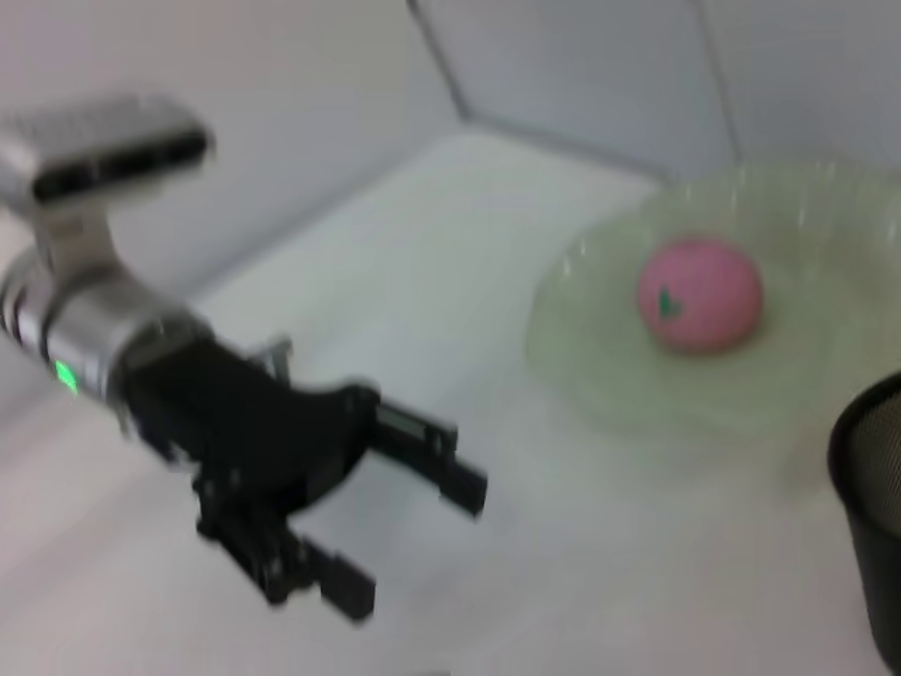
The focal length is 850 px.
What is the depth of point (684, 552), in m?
0.40
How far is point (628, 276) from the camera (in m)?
0.52
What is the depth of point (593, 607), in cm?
39.6
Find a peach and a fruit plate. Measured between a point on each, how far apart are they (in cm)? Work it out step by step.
Peach: pixel (698, 293), depth ≈ 45.6 cm
Fruit plate: pixel (789, 387), depth ≈ 44.2 cm
Offset across the image ≈ 6.5 cm
Depth offset = 45.6 − 44.2 = 1.4 cm
Straight-line distance = √(offset across the image² + depth offset²) = √(6.5² + 1.4²) = 6.6 cm
